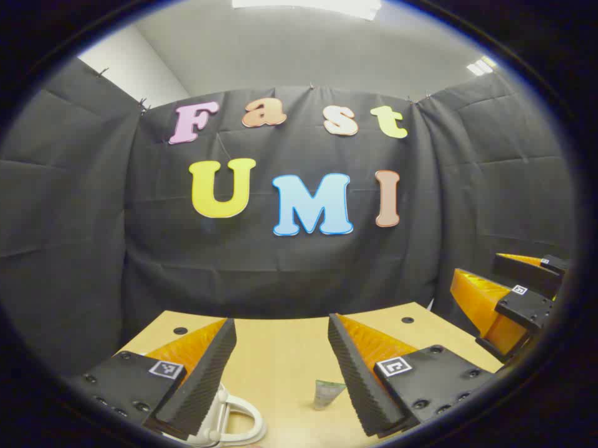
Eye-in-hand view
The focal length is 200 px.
Prompt: What distance is the tan table at (x=280, y=348) from the camera at?
(a) 34.6 centimeters
(b) 59.5 centimeters
Response: (b)

Prompt: Can you tell how far pixel (x=275, y=241) is from the camera?
(a) 103.3 centimeters
(b) 205.4 centimeters
Response: (a)

Prompt: Please verify whether the lens is less than 200 centimeters from pixel (x=244, y=257).
(a) No
(b) Yes
Response: (b)

Prompt: depth from camera for pixel (x=431, y=136)
(a) 108.0 centimeters
(b) 197.2 centimeters
Response: (a)

Prompt: Find the depth of pixel (x=232, y=316).
(a) 197.6 centimeters
(b) 97.0 centimeters
Response: (b)

Prompt: How far away from the viewer does pixel (x=375, y=218) sit?
(a) 216.8 centimeters
(b) 440.5 centimeters
(c) 894.9 centimeters
(d) 106.7 centimeters
Response: (d)

Prompt: How far is pixel (x=213, y=295) from where the picture was taken?
(a) 45.8 centimeters
(b) 97.1 centimeters
(c) 21.6 centimeters
(d) 10.2 centimeters
Response: (b)

Prompt: Camera distance of pixel (x=257, y=242)?
(a) 102.4 centimeters
(b) 165.9 centimeters
Response: (a)

